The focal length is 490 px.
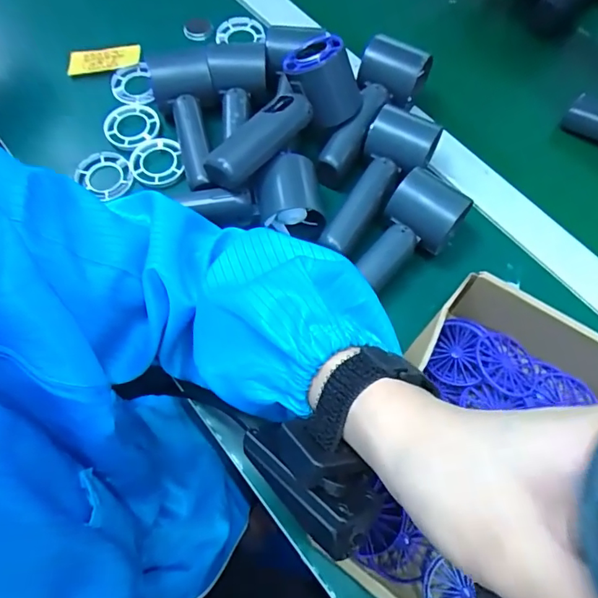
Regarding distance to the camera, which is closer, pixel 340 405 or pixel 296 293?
pixel 340 405

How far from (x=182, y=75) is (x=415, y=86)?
219 mm

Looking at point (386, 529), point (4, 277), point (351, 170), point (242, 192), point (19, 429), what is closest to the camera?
point (4, 277)

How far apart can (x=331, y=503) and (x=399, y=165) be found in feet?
0.974

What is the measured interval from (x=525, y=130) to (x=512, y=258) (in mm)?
838

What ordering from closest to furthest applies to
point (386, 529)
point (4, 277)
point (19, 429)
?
point (4, 277) → point (19, 429) → point (386, 529)

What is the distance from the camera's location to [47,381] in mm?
227

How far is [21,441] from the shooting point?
231 mm

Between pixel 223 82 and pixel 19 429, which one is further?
pixel 223 82

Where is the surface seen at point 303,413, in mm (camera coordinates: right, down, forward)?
(2, 56, 239)

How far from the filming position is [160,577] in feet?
1.332

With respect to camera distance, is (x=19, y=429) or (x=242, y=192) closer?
(x=19, y=429)

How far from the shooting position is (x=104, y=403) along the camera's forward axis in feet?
0.812

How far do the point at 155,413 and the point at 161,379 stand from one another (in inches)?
1.68

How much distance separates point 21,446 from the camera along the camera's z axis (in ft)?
0.756

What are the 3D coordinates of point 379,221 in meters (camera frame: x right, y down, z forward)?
(0.067, -0.065, 0.406)

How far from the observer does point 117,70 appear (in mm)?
479

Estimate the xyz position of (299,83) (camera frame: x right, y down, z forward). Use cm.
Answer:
(0.0, -17.2, 38.7)

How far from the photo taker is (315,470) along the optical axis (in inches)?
8.20

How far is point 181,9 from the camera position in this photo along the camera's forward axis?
52.4 cm

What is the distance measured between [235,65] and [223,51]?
18 mm

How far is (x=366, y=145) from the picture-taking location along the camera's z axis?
1.376 feet

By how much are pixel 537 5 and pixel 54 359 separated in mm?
573
